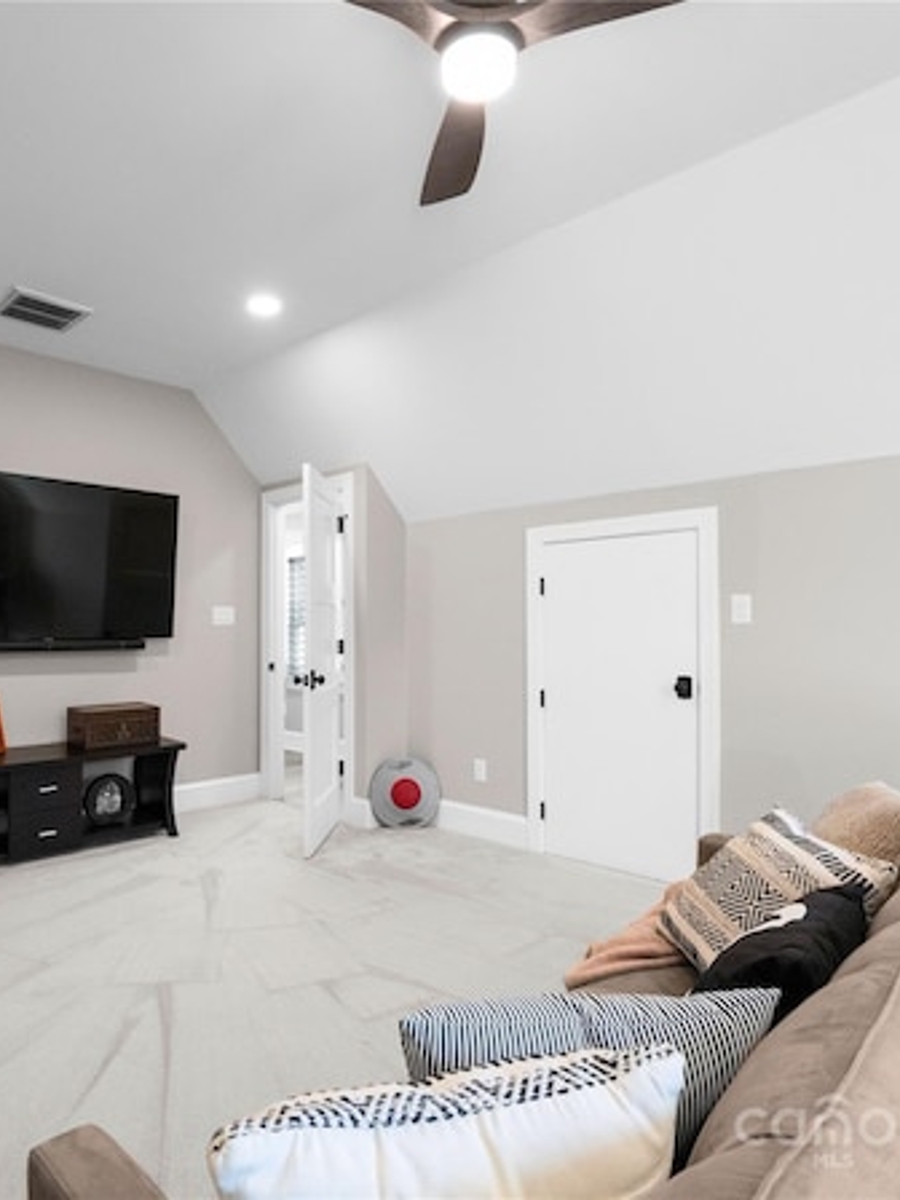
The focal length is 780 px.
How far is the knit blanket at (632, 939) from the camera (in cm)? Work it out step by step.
Edges: (565, 977), (680, 888)
True span ≈ 35.3 cm
Span in pixels = √((680 - 565)² + (977 - 888)²) = 145 px
Distance = focal length · true span / span in pixels = 780 · 35.3 / 145 = 189.9 cm
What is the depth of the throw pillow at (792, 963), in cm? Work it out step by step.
Edges: (722, 991), (856, 887)
True span ≈ 27.8 cm
Span in pixels = √((856 - 722)² + (991 - 887)²) = 170 px
Distance = focal length · true span / span in pixels = 780 · 27.8 / 170 = 127.6 cm
